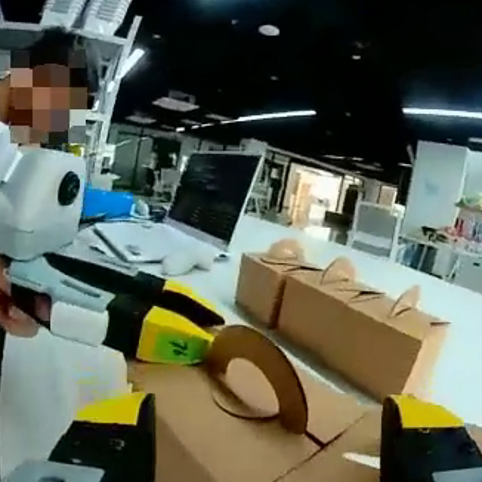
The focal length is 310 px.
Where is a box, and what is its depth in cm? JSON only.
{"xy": [265, 272], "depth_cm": 42.4}
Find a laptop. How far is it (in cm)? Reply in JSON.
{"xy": [215, 185], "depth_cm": 80.5}
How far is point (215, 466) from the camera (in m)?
0.097
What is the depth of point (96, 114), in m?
1.620
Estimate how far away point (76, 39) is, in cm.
51.6
